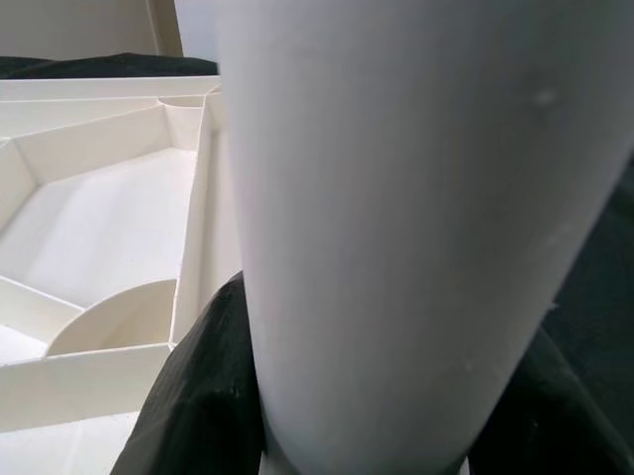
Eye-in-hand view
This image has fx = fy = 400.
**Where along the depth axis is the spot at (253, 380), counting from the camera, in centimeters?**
The spot at (253, 380) sits about 6.0 centimeters away.

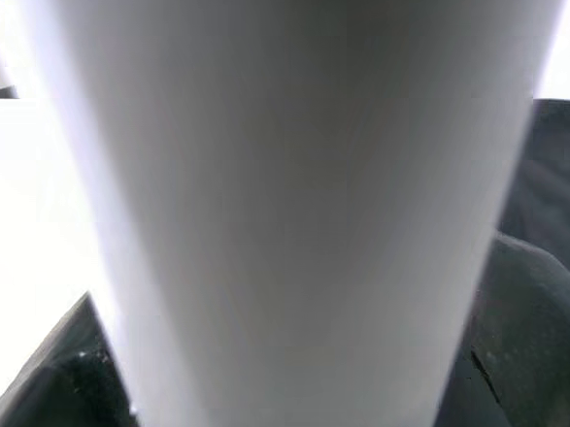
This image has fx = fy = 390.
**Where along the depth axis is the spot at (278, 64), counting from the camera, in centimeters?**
The spot at (278, 64) sits about 3.9 centimeters away.

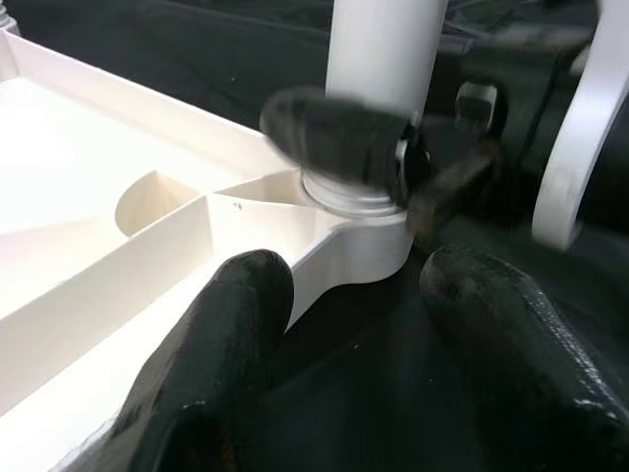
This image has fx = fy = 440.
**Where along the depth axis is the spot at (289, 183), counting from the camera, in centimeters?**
The spot at (289, 183) sits about 20.4 centimeters away.

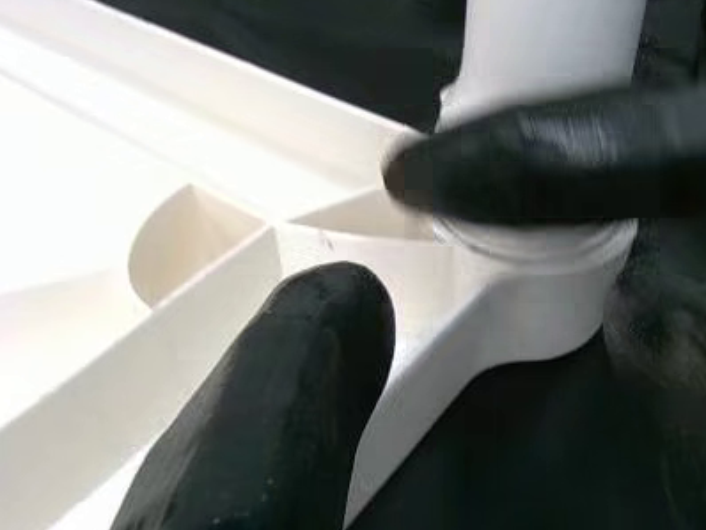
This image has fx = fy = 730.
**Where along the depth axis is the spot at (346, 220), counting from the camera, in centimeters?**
The spot at (346, 220) sits about 19.1 centimeters away.

